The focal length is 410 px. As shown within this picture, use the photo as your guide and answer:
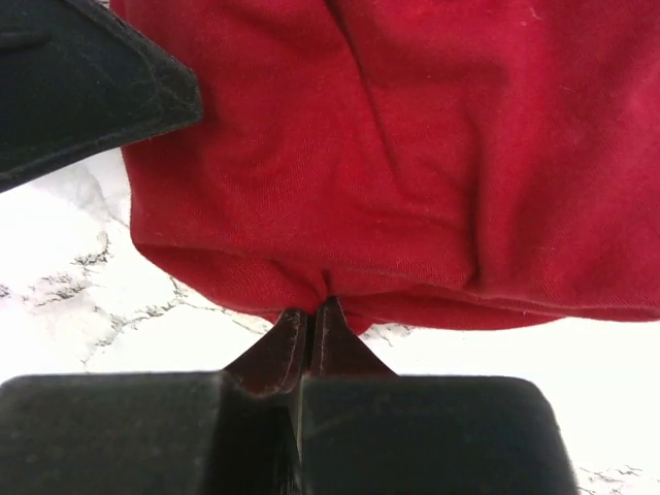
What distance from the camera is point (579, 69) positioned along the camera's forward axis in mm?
102

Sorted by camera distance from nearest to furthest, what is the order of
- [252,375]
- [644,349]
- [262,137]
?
[252,375], [262,137], [644,349]

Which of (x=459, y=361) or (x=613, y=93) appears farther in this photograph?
(x=459, y=361)

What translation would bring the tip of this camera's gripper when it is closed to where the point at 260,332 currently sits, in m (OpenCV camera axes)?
(-0.025, 0.015, 0.022)

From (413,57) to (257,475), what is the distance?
10.3 centimetres

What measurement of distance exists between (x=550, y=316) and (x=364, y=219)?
3.01 inches

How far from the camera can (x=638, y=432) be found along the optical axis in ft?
0.551

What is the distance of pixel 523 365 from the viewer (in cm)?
16.7

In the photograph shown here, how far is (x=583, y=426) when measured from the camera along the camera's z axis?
16.9 cm

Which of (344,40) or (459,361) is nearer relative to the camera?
(344,40)

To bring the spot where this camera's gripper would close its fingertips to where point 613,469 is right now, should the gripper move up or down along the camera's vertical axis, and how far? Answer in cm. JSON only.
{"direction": "down", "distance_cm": 7.5}

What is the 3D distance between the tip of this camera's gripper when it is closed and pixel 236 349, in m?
0.049

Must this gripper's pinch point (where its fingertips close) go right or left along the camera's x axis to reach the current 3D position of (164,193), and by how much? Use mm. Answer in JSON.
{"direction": "left", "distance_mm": 48}

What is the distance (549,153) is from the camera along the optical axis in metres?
0.107

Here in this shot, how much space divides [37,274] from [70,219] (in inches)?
1.20

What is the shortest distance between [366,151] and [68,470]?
0.107 meters

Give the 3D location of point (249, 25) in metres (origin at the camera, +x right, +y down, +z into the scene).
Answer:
(-0.024, -0.064, 0.115)

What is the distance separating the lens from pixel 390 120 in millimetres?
119

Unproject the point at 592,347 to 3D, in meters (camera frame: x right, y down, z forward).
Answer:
(0.106, 0.040, 0.163)

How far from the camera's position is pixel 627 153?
100mm

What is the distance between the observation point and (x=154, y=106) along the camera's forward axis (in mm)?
92

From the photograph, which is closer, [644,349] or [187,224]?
[187,224]

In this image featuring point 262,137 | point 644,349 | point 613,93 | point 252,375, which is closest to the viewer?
point 252,375

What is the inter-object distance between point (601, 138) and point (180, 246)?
124 millimetres

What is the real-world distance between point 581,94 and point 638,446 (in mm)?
154

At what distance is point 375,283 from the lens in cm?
13.5

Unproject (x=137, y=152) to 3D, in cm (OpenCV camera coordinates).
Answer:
(-6.3, -3.1, 12.9)
